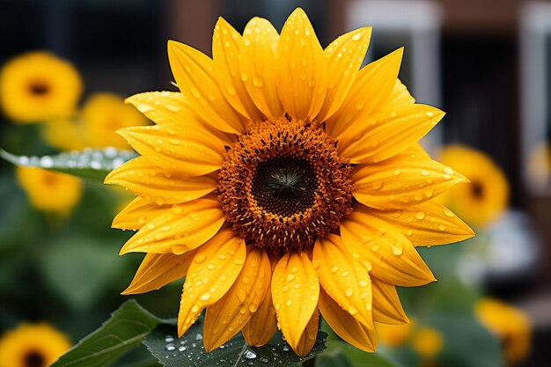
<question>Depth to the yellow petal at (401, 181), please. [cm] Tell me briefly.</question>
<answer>47.2 cm from the camera.</answer>
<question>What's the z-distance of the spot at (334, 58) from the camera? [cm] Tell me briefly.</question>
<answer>48.3 cm.</answer>
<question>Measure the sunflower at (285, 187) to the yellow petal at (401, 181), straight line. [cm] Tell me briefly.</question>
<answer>Close to 6.0 cm.</answer>
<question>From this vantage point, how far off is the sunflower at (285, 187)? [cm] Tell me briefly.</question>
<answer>Looks like 51.5 cm.</answer>
